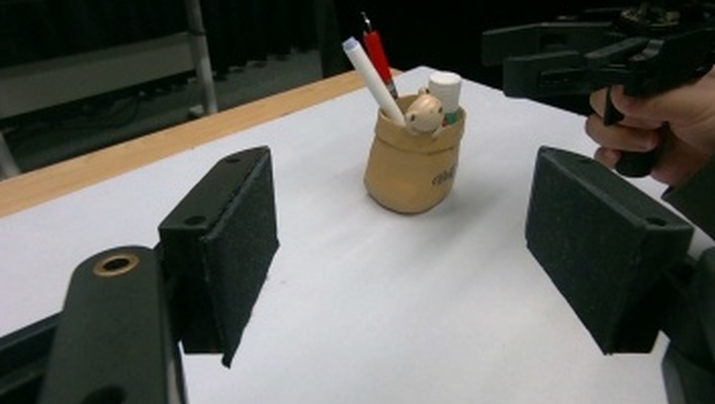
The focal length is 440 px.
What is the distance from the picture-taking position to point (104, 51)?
1650 mm

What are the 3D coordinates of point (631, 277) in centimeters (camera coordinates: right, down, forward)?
(4.8, 1.3, 7.6)

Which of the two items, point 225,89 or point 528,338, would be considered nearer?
point 528,338

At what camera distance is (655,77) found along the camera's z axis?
0.784ft

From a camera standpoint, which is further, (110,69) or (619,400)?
(110,69)

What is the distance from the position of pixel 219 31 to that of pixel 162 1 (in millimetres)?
349

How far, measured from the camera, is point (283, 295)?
0.978ft

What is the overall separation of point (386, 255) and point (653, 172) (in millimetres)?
207

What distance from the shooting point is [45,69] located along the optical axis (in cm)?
151.4

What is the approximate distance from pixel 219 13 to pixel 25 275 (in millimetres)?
2287

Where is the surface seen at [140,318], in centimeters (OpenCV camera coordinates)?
(-2.9, 1.6, 6.0)

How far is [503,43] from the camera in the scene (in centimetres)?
31.4

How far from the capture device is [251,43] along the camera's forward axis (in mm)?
2496

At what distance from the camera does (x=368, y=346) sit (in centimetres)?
26.5

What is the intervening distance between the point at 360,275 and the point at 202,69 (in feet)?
5.71

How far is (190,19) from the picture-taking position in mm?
1721

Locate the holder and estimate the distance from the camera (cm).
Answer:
[413,168], 35.0 cm

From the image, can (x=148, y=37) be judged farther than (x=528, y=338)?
Yes
